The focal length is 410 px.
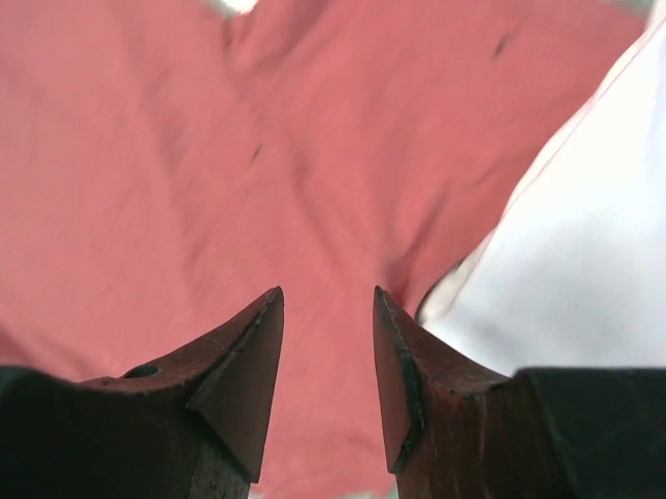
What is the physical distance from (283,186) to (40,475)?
0.224 m

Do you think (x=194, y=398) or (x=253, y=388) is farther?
(x=253, y=388)

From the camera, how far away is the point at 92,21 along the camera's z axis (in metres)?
0.249

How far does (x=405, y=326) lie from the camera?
0.104 metres

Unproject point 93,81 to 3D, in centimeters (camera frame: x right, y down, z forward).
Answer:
(-15.8, -10.6, 25.8)

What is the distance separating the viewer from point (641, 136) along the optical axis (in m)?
0.186

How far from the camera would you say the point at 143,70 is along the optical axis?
0.251 metres

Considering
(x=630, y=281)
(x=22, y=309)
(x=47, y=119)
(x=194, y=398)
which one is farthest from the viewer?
(x=22, y=309)

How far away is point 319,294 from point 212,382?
0.193 m

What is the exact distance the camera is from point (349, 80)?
0.764 ft

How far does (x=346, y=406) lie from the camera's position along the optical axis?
278 millimetres

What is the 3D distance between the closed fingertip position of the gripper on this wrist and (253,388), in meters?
0.053

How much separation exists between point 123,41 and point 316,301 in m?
0.201

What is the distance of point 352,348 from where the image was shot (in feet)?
0.881

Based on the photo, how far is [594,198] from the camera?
0.642ft

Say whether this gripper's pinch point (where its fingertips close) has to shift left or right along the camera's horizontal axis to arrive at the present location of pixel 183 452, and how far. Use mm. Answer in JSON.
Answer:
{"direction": "left", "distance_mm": 18}

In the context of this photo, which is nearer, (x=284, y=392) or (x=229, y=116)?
(x=229, y=116)

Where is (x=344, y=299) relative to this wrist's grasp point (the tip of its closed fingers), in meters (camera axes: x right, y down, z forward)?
(0.008, 0.015, 0.113)

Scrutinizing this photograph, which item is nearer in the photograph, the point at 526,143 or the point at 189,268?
the point at 526,143

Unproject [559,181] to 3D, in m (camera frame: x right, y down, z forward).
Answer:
(0.106, -0.032, 0.198)

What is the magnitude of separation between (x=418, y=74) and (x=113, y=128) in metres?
0.194

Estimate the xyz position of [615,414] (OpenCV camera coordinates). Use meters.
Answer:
(0.021, 0.013, 0.031)

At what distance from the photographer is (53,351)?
12.22 inches

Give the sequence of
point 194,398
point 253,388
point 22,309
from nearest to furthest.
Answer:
point 194,398 < point 253,388 < point 22,309

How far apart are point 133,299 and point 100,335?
0.043 meters

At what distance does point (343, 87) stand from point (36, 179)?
0.727ft

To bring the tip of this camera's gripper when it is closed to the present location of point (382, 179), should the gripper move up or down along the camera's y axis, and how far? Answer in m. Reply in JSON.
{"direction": "up", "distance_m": 0.059}
